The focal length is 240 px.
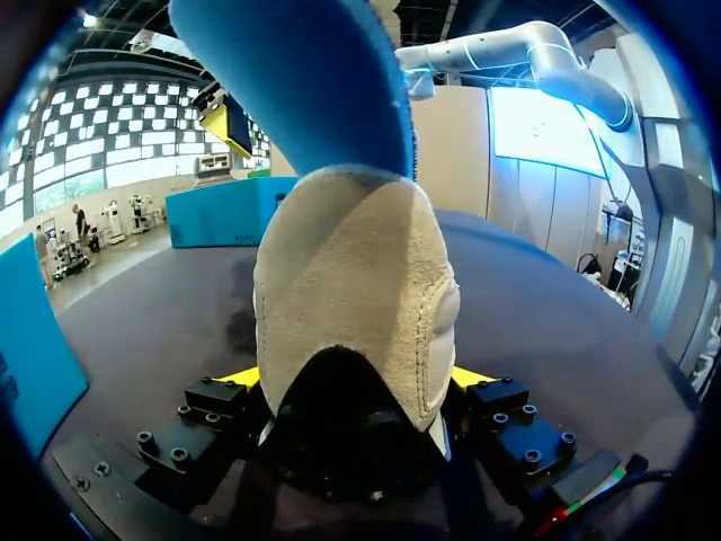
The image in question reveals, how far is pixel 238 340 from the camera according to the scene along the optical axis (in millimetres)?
183

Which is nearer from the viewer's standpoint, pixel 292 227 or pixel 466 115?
pixel 292 227

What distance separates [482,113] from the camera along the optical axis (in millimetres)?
1573

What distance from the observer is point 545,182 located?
5.385 feet

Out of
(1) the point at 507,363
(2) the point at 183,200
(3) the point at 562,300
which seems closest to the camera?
(1) the point at 507,363

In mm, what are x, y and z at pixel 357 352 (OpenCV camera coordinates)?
(0, 23, 69)

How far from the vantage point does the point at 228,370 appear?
150 millimetres

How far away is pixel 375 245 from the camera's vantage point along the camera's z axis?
0.069 metres

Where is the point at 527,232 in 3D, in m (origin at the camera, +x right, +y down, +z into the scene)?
(1.667, -0.427, 1.888)

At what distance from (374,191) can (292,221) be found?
0.026 m

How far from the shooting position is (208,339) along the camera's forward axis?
0.590 ft

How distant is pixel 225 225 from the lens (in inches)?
17.57

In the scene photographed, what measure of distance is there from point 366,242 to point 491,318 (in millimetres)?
201

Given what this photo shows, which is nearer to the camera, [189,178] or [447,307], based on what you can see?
[447,307]

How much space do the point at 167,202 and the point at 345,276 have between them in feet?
2.054

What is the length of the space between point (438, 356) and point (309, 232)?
0.058 m

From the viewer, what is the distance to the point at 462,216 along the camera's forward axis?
2.680ft

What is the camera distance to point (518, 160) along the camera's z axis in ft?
5.073

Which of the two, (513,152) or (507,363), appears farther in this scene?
(513,152)

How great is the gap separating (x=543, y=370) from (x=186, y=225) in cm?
67.2

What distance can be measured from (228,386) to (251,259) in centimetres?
34.0

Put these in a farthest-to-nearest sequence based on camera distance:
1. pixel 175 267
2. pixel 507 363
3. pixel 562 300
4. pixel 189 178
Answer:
1. pixel 189 178
2. pixel 175 267
3. pixel 562 300
4. pixel 507 363

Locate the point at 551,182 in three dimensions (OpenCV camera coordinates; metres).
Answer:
(1.893, -0.923, 1.624)
